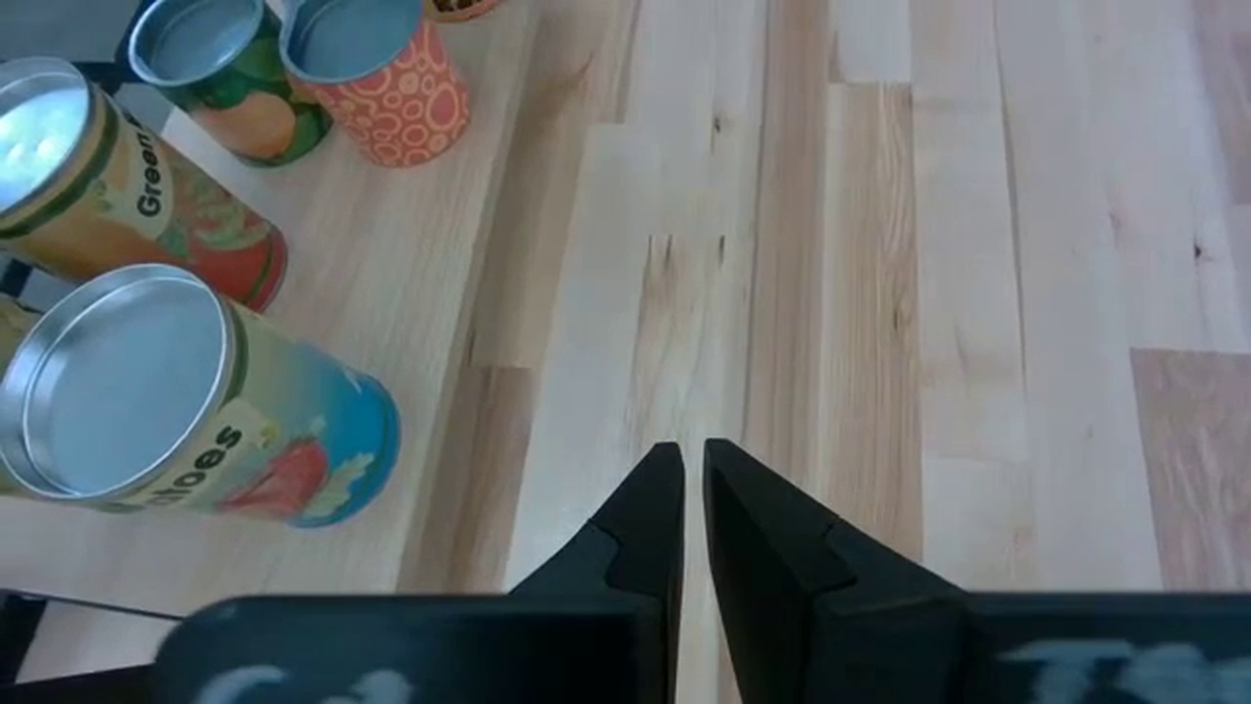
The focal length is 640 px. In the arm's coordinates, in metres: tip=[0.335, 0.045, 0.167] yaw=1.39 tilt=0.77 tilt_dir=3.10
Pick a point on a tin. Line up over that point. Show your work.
Tin: at (176, 409)
Going straight down, the gripper lands at: (713, 566)
Error right in the image ~ -0.143 m
Error up in the image ~ 0.031 m
Image right, in the arm's axes = (cos(yaw), sin(yaw)) = (cos(1.39), sin(1.39)) = (0.180, 0.984)
Image up, in the arm's axes = (-sin(yaw), cos(yaw)) = (-0.984, 0.180)
Move = error right * image right + error up * image up = -0.143 * (0.180, 0.984) + 0.031 * (-0.984, 0.180) = (-0.056, -0.135) m
New position = tip + move = (0.335, 0.045) + (-0.056, -0.135) = (0.279, -0.090) m
Distance to move = sqrt((-0.056)**2 + (-0.135)**2) = 0.146 m
Already lined up (within 0.02 m)? 0.146 >= 0.02, so no
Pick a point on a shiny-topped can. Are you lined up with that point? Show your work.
Shiny-topped can: at (206, 57)
Going straight down, the gripper lands at: (713, 566)
Error right in the image ~ -0.213 m
Error up in the image ~ 0.211 m
Image right, in the arm's axes = (cos(yaw), sin(yaw)) = (cos(1.39), sin(1.39)) = (0.180, 0.984)
Image up, in the arm's axes = (-sin(yaw), cos(yaw)) = (-0.984, 0.180)
Move = error right * image right + error up * image up = -0.213 * (0.180, 0.984) + 0.211 * (-0.984, 0.180) = (-0.246, -0.172) m
New position = tip + move = (0.335, 0.045) + (-0.246, -0.172) = (0.089, -0.127) m
Distance to move = sqrt((-0.246)**2 + (-0.172)**2) = 0.300 m
Lined up (within 0.02 m)? 0.300 >= 0.02, so no
